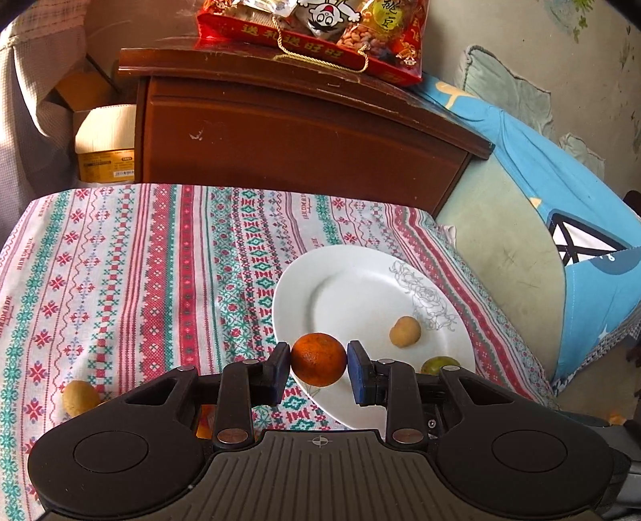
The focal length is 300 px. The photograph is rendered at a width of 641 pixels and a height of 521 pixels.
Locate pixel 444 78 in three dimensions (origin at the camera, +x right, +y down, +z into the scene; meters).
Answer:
(0.326, -0.527, 0.617)

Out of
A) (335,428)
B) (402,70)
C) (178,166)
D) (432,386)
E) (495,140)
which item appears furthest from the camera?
(402,70)

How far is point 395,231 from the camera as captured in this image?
0.40 m

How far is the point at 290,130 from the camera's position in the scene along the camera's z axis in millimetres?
305

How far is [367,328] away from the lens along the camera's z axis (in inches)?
10.39

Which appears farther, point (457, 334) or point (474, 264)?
point (474, 264)

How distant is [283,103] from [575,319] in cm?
41.4

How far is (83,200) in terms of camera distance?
23.6 centimetres

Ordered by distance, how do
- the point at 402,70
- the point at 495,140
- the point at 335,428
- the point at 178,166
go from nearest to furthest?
the point at 335,428, the point at 178,166, the point at 495,140, the point at 402,70

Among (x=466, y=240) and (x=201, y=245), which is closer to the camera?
(x=201, y=245)

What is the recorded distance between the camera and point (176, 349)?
0.19 meters

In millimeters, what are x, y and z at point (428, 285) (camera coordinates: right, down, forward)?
(120, 10, 322)

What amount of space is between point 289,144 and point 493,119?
324 millimetres

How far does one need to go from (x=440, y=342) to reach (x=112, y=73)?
0.82 metres

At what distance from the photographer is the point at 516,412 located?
61mm

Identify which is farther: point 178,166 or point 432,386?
point 178,166

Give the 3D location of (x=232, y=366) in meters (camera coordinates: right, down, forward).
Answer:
(-0.031, 0.031, 0.097)

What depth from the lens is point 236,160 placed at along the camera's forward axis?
315 mm

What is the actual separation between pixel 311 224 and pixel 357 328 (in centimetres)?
14.1

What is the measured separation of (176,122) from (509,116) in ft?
1.52

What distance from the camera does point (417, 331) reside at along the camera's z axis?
24.9 centimetres

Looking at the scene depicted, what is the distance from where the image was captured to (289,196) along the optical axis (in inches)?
13.63

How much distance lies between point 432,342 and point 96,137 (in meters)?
0.53
